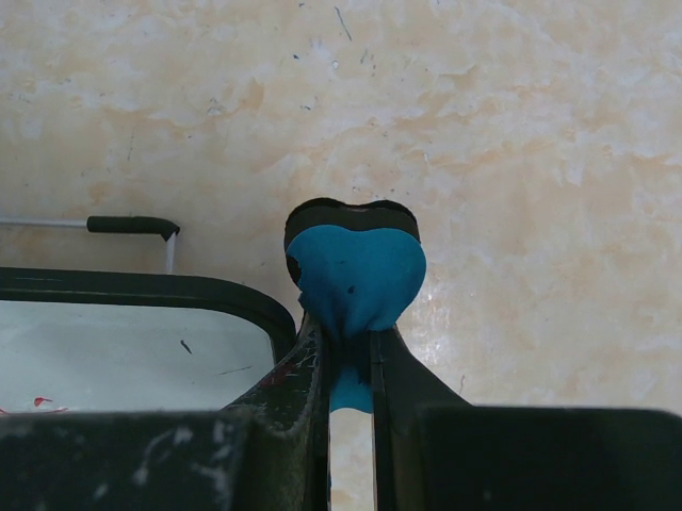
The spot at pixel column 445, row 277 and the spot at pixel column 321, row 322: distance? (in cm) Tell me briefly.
Somewhere around 19 centimetres.
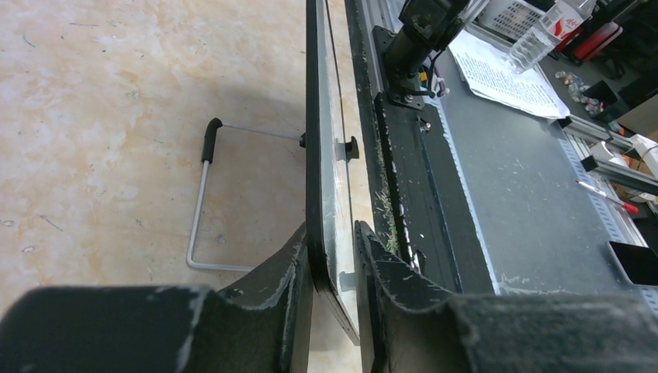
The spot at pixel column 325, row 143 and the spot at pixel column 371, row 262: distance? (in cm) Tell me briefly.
Somewhere around 5 centimetres.
